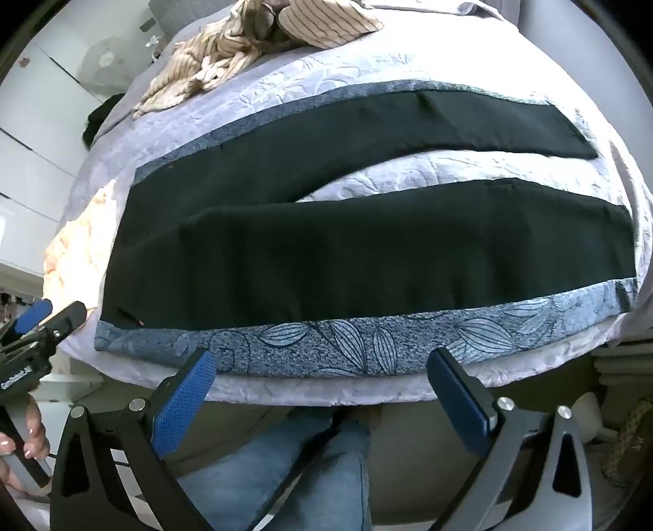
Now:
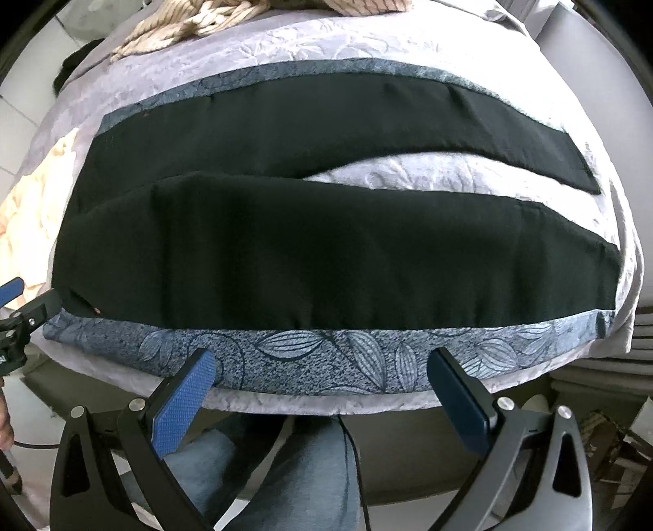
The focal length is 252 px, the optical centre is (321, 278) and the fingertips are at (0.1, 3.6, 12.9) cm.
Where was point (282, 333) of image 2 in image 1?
[278, 325]
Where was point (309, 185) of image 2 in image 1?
[295, 206]
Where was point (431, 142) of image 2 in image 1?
[393, 149]
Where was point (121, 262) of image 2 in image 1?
[158, 283]
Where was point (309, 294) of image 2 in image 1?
[297, 292]
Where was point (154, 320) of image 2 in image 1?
[184, 325]
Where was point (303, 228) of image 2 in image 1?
[287, 240]
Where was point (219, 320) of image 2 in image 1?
[231, 319]
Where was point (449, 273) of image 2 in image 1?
[416, 260]
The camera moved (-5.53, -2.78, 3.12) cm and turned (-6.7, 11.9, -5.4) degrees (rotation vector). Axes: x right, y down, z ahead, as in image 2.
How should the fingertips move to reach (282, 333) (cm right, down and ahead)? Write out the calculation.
Same point in image 1: (278, 325)
Lens distortion: small
With the camera's turn undone = (278, 325) rotated by (6.7, -11.9, 5.4) degrees = (219, 290)
Disparity in x = 219 - 282 = -63 px
Pixels from centre = 219 - 321 = -102 px
Depth = (focal length * move right - pixels from centre * move ahead) / disparity = (252 * (-5.53) - (-102) * 3.12) / (-63) = (-1393.56 - (-318.24)) / (-63) = -1075.32 / (-63) = 17.1 cm
Right of the camera = (x - centre x) * depth / focal length = (282 - 321) * 17.1 / 252 = -2.6 cm
Down from the camera = (y - centre y) * depth / focal length = (333 - 278) * 17.1 / 252 = 3.7 cm
From the fingertips = (right, down, depth) - fingertips = (-2.6, 3.7, 17.1) - (0.1, 3.6, 12.9) = (-2.7, 0.1, 4.2) cm
If I closed now, would that point be between the fingertips? no
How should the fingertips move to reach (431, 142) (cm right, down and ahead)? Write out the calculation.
Same point in image 1: (393, 149)
Lens distortion: too large to triangulate
Depth ~ 18.1 cm
Right of the camera ~ 9.6 cm
Down from the camera ~ -11.9 cm
From the fingertips = (right, down, depth) - fingertips = (9.6, -11.9, 18.1) - (0.1, 3.6, 12.9) = (9.5, -15.5, 5.2) cm
If I closed now, would that point be between the fingertips? no
